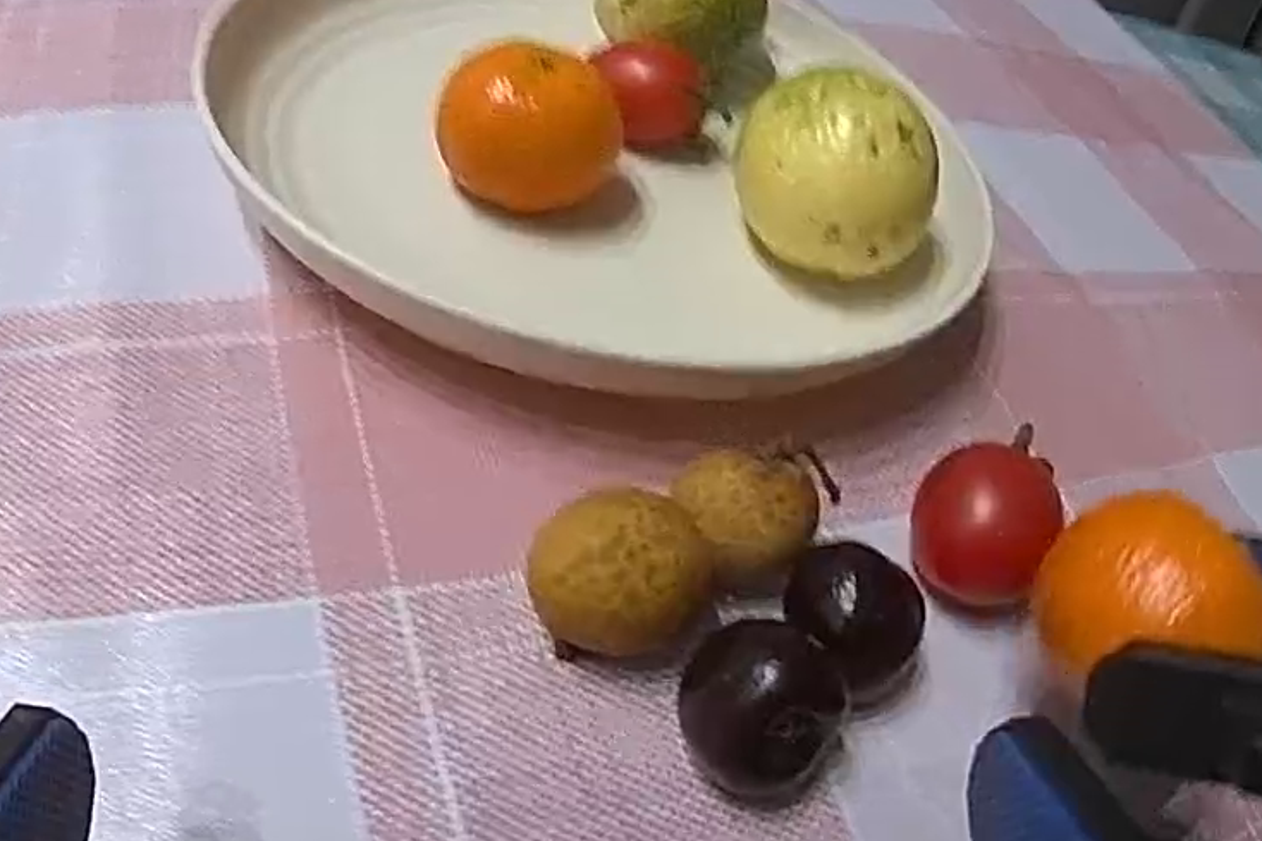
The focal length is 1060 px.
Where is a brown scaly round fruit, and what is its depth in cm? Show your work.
Position in the image: (618, 570)
Opposite edges: (526, 572), (712, 572)
Span in the image = 712 − 526 = 186 px
Real span ≈ 2.8 cm
Distance from the camera = focal length × real span ÷ span in the image = 1060 × 2.8 ÷ 186 = 16.0 cm
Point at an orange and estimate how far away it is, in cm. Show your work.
Position in the image: (532, 121)
Opposite edges: (435, 128), (621, 128)
Span in the image = 621 − 435 = 186 px
Real span ≈ 4.0 cm
Distance from the camera = focal length × real span ÷ span in the image = 1060 × 4.0 ÷ 186 = 22.8 cm
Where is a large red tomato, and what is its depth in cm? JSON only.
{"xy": [989, 501], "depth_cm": 17.3}
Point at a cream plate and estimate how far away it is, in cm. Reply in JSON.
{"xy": [645, 291], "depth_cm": 22.7}
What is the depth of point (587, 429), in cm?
20.2
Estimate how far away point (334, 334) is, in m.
0.206
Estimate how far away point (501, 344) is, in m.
0.186
